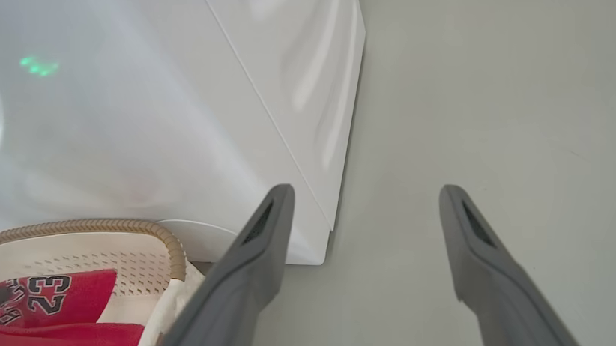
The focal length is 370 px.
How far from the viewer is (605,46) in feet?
1.453

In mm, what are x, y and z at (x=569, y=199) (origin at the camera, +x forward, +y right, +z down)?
(357, 275, 30)

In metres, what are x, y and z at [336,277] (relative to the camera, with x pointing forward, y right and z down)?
(0.403, 0.032, 0.111)

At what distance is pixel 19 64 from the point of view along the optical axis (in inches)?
7.84

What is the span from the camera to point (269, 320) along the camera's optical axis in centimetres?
40.4

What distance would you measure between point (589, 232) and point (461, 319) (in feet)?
0.506

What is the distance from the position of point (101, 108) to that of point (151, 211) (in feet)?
0.456

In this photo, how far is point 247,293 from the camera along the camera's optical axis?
0.072m

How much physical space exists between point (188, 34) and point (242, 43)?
0.052 meters

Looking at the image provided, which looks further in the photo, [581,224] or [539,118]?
[539,118]

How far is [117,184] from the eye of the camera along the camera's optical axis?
0.305m

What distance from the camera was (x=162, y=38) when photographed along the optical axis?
6.90 inches

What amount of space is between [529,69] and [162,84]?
0.482 metres

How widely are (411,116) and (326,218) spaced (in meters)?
0.198

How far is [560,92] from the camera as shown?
1.409ft

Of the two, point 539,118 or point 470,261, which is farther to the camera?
point 539,118

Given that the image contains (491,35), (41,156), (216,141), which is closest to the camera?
(216,141)

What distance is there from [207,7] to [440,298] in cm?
31.9

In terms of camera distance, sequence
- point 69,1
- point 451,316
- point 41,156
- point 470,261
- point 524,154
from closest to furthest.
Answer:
point 470,261 < point 69,1 < point 41,156 < point 451,316 < point 524,154

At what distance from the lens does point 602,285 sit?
307mm

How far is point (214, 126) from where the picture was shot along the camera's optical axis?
0.716 ft

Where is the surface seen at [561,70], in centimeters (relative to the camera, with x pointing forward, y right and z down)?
(44.7, 34.5, -13.7)

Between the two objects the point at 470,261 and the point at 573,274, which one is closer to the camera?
the point at 470,261
